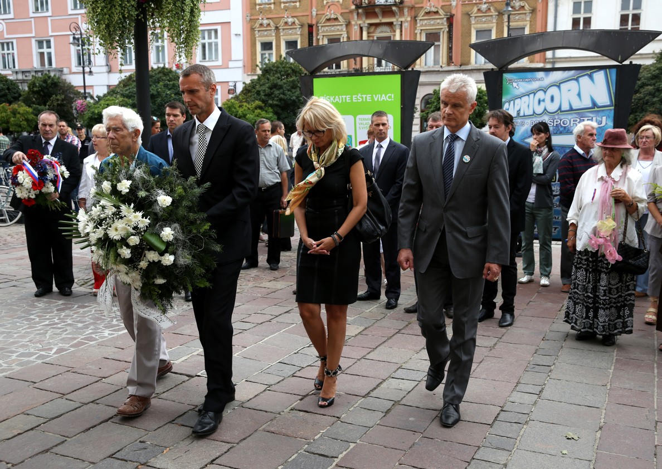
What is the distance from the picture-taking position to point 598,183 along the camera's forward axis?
5.85 m

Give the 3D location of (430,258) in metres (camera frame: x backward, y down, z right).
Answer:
(-4.16, 0.15, 0.64)

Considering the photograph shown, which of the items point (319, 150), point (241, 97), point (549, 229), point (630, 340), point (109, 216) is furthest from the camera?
point (241, 97)

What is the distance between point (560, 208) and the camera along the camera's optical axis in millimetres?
8180

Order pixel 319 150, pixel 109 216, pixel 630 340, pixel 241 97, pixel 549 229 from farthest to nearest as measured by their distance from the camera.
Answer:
pixel 241 97
pixel 549 229
pixel 630 340
pixel 319 150
pixel 109 216

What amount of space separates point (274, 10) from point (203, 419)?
153ft

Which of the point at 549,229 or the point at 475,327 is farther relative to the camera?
the point at 549,229

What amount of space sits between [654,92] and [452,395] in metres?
33.0

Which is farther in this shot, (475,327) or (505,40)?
(505,40)

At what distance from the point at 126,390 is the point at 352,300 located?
68.6 inches

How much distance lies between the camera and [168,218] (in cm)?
372

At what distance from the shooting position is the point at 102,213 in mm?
3674

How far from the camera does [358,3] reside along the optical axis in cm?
4434

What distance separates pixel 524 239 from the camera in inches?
331

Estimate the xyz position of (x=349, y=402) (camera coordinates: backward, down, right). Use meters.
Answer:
(-4.37, 1.15, 0.13)

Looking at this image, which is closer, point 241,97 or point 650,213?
point 650,213

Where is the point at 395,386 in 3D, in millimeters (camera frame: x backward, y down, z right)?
(-4691, 1112, 470)

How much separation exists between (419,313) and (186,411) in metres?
1.66

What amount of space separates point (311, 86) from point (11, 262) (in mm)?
5314

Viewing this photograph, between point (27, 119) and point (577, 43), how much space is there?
25.8 m

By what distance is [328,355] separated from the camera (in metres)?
4.39

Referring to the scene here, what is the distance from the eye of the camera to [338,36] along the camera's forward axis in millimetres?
46406

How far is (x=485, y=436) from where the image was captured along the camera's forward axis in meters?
3.87
